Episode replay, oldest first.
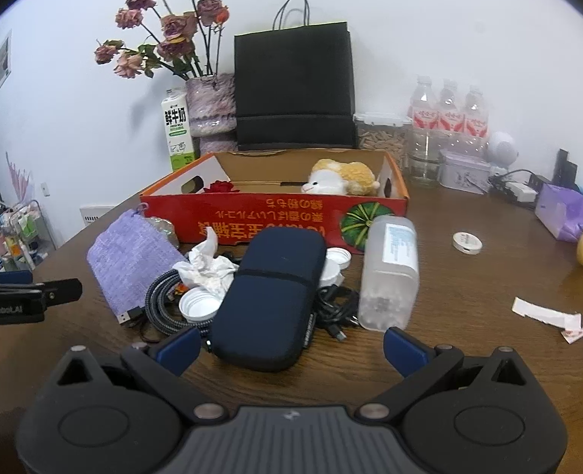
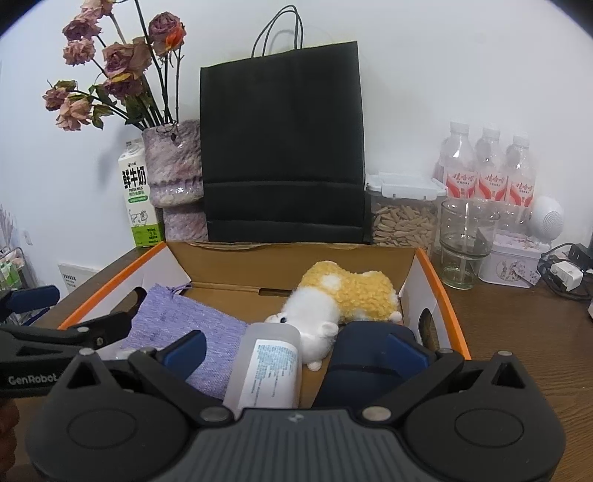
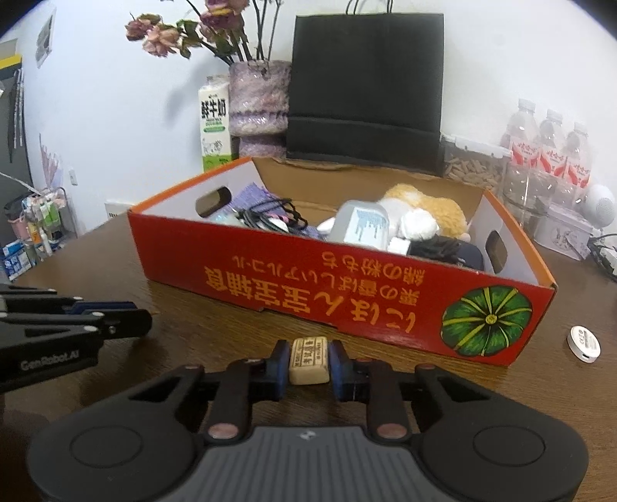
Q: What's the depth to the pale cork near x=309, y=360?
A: 14.6 cm, roughly.
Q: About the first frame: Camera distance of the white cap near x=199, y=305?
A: Its depth is about 23.3 cm.
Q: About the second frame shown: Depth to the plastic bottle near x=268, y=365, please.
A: Roughly 16.2 cm from the viewpoint.
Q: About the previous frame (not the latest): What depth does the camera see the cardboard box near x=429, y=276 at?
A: About 24.3 cm.
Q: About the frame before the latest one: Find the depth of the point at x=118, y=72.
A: About 26.1 cm from the camera.
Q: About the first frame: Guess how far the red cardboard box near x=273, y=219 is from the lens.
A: About 31.0 cm from the camera.
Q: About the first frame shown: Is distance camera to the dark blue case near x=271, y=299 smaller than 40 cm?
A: Yep.
